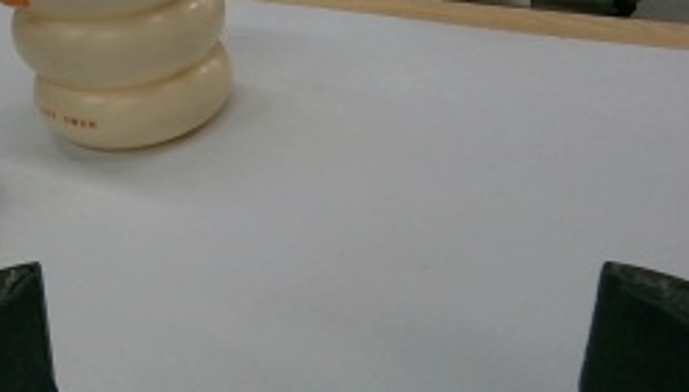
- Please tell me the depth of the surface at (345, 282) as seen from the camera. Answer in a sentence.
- Its depth is about 218 millimetres.
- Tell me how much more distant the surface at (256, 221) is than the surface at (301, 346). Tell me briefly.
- By about 52 millimetres.
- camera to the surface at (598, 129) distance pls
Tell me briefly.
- Maybe 301 millimetres.
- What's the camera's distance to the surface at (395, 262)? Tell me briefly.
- About 226 millimetres from the camera.
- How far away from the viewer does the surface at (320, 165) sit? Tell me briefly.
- Looks like 279 millimetres.
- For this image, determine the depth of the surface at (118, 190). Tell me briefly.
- 264 millimetres, roughly.
